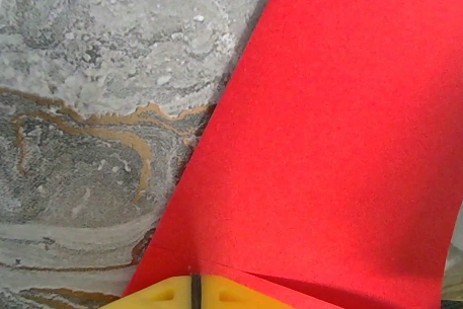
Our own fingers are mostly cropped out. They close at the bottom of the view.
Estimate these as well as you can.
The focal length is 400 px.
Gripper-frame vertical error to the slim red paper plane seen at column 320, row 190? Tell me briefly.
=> Target offset 1.7 centimetres up.
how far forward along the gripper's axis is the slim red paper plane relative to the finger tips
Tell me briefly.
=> 2.1 centimetres in the pointing direction.
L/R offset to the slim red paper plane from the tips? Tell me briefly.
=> Should be 3.3 centimetres right.
